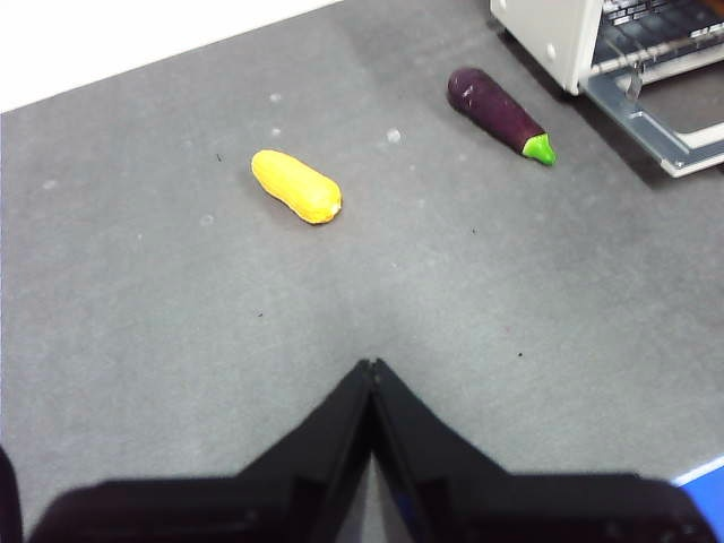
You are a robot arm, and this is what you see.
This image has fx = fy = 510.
At which pixel can you see the oven, and how far away, in inches? If it isn't there, say 'none'.
Answer:
(554, 34), 21.2 in
what depth is the eggplant at
If it isn't there, say 'none'.
Answer:
21.4 in
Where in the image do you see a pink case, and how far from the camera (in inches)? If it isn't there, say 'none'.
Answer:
none
Tell me the distance from the viewpoint to the fruit near (296, 187). If it isn't there, say 'none'.
Answer:
20.3 in
